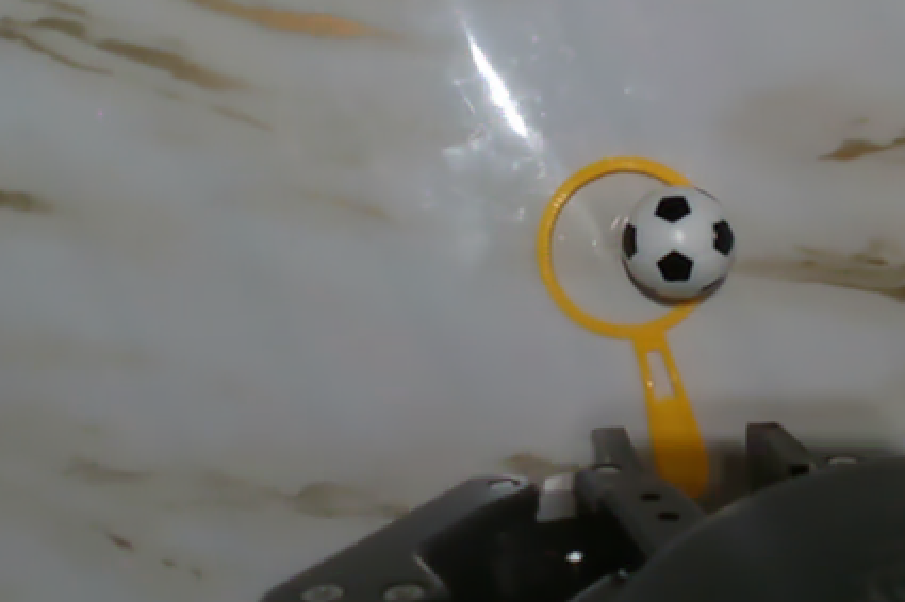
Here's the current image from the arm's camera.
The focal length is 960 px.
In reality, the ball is 33 mm wide.
